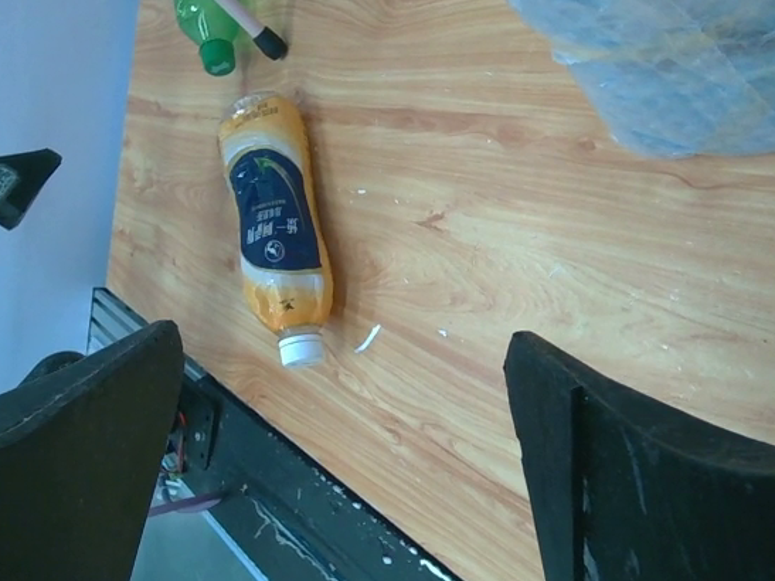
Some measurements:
At what distance from the camera does the bottle @ (261, 132) appear in m? Roughly is fine.
0.46 m

Could you tell me the width of the bottle @ (261, 132) in m? Roughly is fine.
0.06 m

